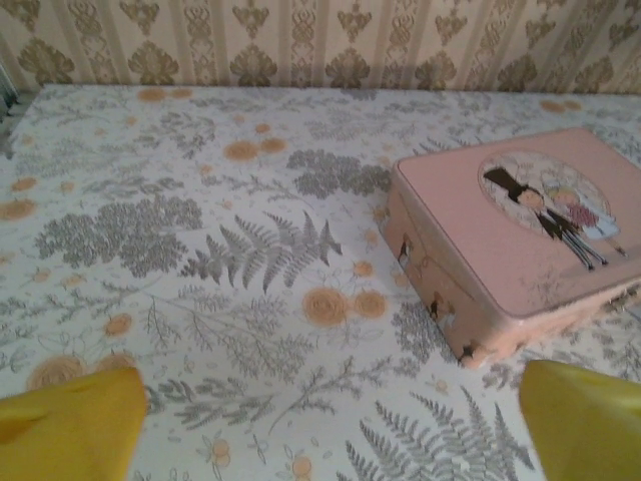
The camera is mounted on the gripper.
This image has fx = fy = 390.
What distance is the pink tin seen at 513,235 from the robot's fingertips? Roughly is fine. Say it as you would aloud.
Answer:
Twenty-six centimetres.
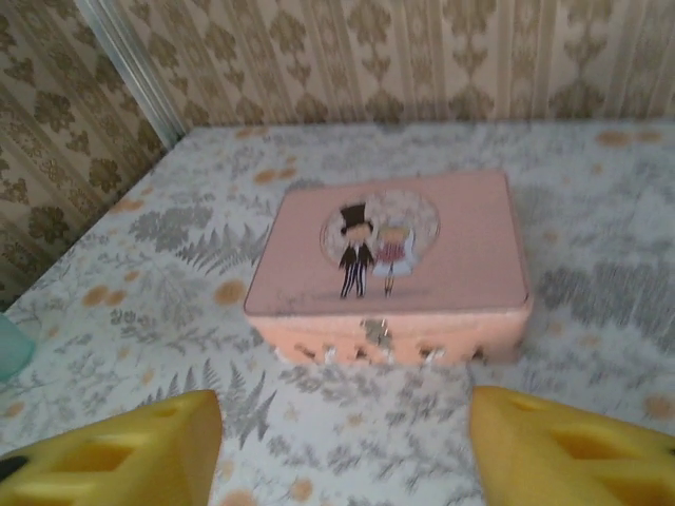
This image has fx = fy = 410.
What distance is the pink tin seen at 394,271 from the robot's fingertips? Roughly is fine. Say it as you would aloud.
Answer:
Twenty-seven centimetres.
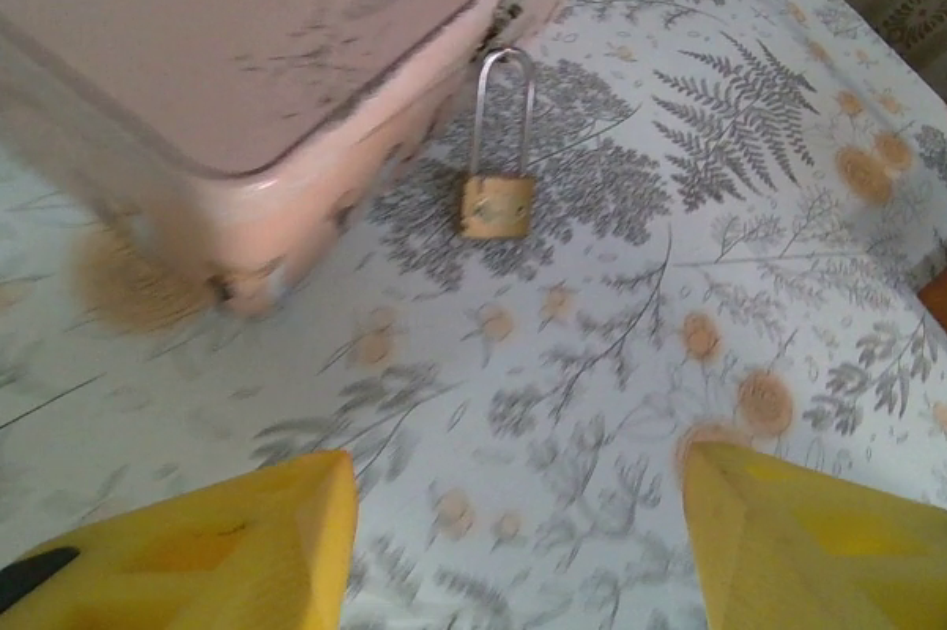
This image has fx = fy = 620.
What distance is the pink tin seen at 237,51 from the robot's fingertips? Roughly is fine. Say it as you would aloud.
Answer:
Twelve centimetres.
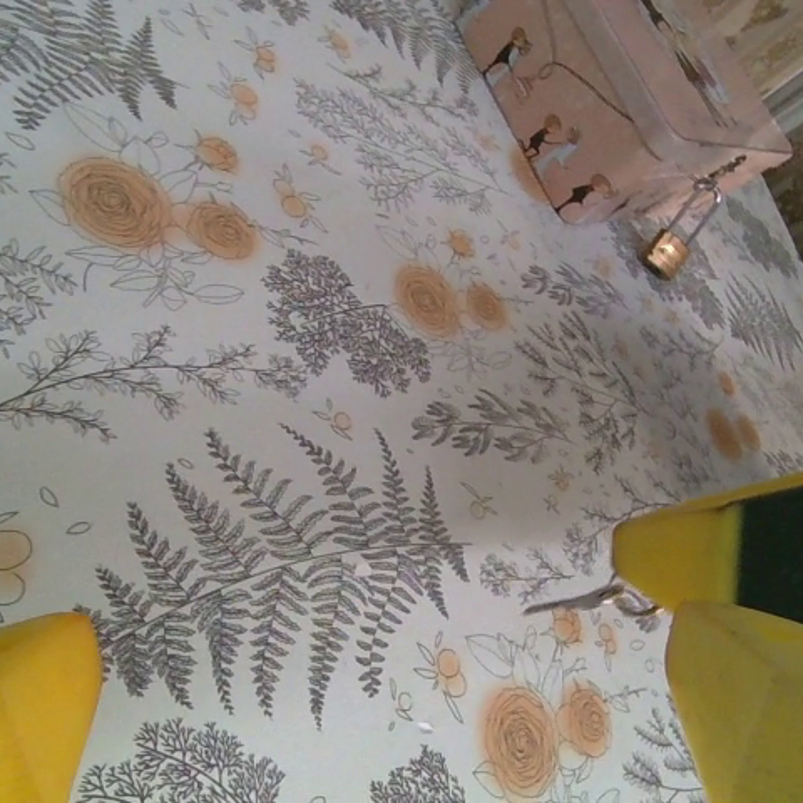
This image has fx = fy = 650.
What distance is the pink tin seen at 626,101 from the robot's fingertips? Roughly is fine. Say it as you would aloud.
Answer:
Thirty-nine centimetres.
